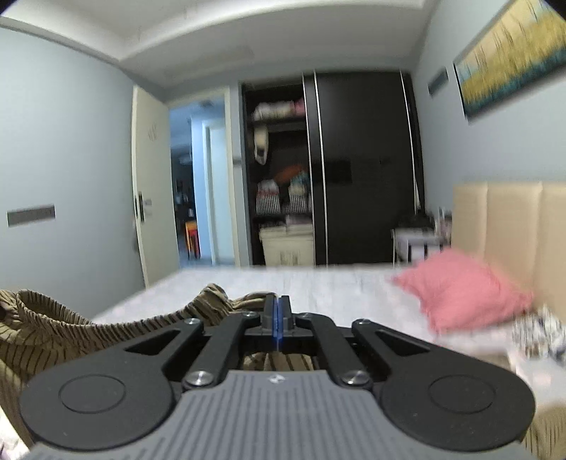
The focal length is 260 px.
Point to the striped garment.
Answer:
(88, 333)

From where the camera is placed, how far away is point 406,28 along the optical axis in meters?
1.502

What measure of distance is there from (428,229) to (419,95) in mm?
1327

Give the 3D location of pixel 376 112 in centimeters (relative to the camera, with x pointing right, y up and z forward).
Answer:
(94.6, 122.0, 226.3)

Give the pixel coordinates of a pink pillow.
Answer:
[463, 286]

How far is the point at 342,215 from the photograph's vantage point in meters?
2.508

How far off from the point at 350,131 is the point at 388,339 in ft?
8.513

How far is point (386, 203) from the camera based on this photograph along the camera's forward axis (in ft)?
7.858

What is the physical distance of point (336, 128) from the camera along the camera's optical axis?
2.375 metres

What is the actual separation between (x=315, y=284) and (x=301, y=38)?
6.750ft

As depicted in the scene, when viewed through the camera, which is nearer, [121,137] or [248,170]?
[121,137]

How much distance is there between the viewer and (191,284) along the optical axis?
5.018 ft

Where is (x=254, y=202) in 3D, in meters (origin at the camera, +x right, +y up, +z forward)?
(-0.266, 0.375, 2.821)

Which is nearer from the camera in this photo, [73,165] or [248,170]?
[73,165]

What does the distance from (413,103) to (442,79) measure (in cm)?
73.3

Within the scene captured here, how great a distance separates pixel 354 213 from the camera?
2.474m

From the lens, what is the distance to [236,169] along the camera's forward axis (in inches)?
102.37

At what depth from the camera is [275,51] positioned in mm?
2077

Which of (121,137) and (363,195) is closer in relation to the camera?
(121,137)
